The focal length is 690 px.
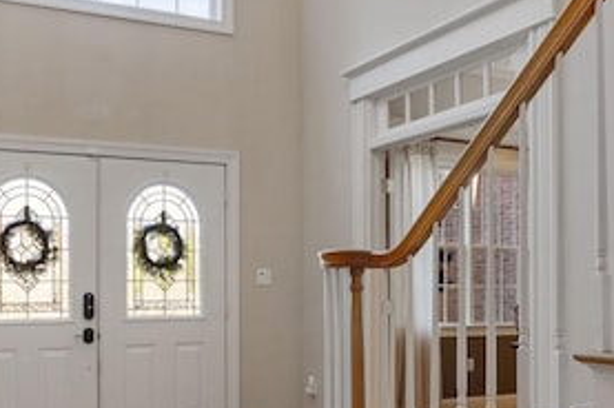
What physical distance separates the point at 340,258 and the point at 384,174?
2.54 m

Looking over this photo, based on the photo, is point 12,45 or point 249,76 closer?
point 12,45

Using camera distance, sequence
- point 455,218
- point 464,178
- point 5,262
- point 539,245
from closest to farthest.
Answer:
point 464,178, point 539,245, point 5,262, point 455,218

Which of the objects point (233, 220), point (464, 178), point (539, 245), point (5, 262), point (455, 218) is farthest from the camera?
point (455, 218)

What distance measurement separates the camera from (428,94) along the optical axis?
4.36m

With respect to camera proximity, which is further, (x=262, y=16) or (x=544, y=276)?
(x=262, y=16)

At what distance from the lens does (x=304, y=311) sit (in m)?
5.10

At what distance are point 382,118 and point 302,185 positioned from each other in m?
0.86

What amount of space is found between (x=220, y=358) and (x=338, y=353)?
2579 mm

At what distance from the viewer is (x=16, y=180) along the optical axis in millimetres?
4246

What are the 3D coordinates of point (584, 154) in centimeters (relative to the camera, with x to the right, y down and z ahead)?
(114, -19, 322)

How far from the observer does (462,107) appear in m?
3.93

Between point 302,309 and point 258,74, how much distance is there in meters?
1.74

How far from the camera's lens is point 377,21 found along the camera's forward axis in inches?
182

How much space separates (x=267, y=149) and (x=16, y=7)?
1.93 m

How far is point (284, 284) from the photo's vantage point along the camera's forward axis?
5.11m

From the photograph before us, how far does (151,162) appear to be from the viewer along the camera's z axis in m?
4.71

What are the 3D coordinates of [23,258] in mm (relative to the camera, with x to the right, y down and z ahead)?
(-1796, 334, 4170)

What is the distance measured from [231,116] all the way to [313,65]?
27.7 inches

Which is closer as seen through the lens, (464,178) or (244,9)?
(464,178)

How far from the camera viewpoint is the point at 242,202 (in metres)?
5.01

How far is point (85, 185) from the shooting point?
14.6ft

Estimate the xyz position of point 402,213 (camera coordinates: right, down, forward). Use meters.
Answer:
(0.72, 0.10, 5.74)
